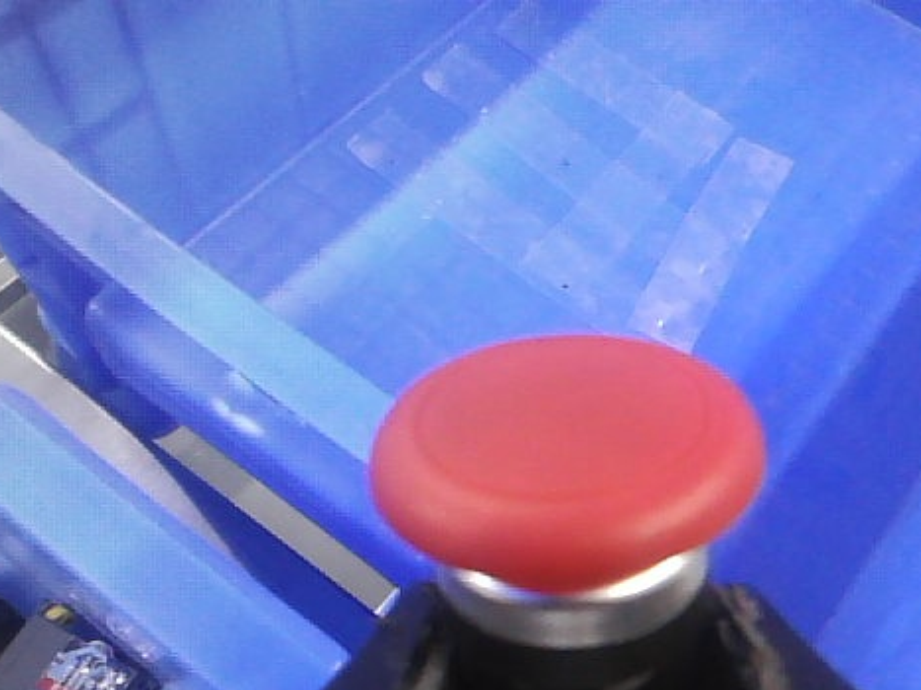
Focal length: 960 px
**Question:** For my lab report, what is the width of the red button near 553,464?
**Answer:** 3.9 cm

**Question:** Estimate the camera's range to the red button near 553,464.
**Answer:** 9.1 cm

